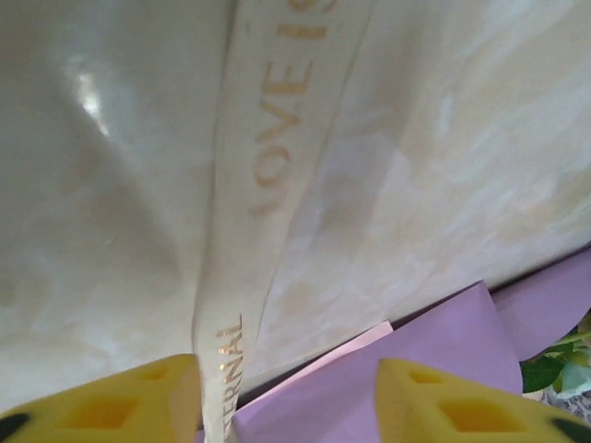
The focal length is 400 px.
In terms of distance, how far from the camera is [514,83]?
0.330 ft

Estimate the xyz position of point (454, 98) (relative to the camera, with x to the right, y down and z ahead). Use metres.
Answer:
(0.037, -0.029, 0.096)

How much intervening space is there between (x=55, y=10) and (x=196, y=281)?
7.3 centimetres

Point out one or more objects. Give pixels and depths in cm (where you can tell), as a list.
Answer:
- ribbon (272,164): 8.8 cm
- paper (446,358)

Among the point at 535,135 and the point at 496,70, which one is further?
the point at 535,135

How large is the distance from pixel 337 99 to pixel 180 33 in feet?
0.111

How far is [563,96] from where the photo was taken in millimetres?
114

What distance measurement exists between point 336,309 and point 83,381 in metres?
0.094

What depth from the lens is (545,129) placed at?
12.3 cm

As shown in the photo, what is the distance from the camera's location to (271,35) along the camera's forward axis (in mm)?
66

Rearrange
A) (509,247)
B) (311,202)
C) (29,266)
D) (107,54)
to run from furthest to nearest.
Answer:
(509,247)
(311,202)
(29,266)
(107,54)

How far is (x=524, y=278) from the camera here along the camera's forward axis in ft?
0.806

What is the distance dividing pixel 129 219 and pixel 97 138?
0.070ft

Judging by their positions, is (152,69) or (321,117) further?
(321,117)

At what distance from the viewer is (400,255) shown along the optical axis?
149 millimetres

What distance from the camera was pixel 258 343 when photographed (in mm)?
158

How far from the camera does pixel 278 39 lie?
67 millimetres

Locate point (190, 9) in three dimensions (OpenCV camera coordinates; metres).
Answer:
(-0.015, -0.031, 0.058)
